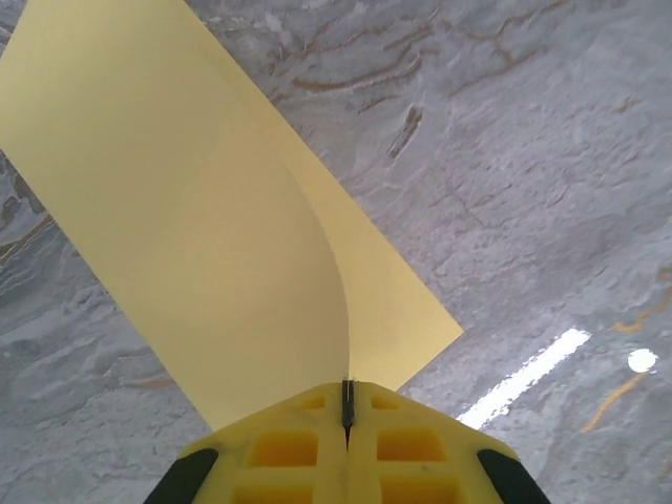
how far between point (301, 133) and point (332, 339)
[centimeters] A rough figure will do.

The Euclidean distance from point (301, 133) to point (332, 339) measures 8 centimeters.

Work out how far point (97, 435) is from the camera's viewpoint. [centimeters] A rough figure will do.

Point (97, 435) sits 15 centimeters from the camera.

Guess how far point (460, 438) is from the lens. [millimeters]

The z-distance from the camera to point (460, 438) is 65 millimeters.

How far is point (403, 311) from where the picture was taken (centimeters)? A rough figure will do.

Seen from the camera, point (403, 311) lies at a depth of 16 centimeters.

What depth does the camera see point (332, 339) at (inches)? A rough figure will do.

Point (332, 339) lies at roughly 6 inches from the camera.

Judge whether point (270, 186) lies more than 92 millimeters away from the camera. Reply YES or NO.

YES

